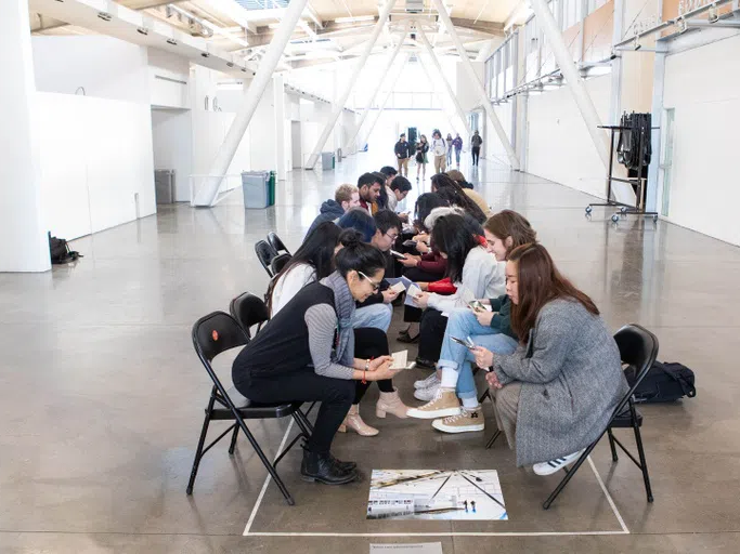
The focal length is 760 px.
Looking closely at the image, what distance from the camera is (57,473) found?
13.1 feet

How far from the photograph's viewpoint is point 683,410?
4.76m

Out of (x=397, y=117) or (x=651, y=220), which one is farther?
(x=397, y=117)

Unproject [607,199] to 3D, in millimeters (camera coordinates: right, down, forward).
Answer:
(5656, -1846, 17847)

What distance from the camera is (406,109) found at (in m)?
67.0

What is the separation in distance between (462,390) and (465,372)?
0.37ft

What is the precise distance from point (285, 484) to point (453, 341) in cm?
125

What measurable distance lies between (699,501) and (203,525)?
233 cm

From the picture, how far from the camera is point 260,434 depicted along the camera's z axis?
4.46 metres

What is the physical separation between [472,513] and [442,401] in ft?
3.69

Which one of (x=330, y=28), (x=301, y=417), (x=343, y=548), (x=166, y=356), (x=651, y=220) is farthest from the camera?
(x=330, y=28)

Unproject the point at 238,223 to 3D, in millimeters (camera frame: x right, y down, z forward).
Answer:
(-2505, -1027, 14655)

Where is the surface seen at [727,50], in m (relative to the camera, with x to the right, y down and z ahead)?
(5.59, -3.55, 11.62)

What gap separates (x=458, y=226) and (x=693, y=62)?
10010 millimetres

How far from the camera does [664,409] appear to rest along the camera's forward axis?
4.78 meters

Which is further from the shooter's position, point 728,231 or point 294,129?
point 294,129

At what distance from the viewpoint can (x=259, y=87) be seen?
1650cm

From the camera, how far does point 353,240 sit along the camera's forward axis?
157 inches

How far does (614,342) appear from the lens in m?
3.49

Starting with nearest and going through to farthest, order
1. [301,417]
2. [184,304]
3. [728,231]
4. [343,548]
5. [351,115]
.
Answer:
1. [343,548]
2. [301,417]
3. [184,304]
4. [728,231]
5. [351,115]

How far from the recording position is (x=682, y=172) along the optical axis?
45.5 feet

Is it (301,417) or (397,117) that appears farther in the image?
(397,117)

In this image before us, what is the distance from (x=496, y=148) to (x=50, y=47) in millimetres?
29792
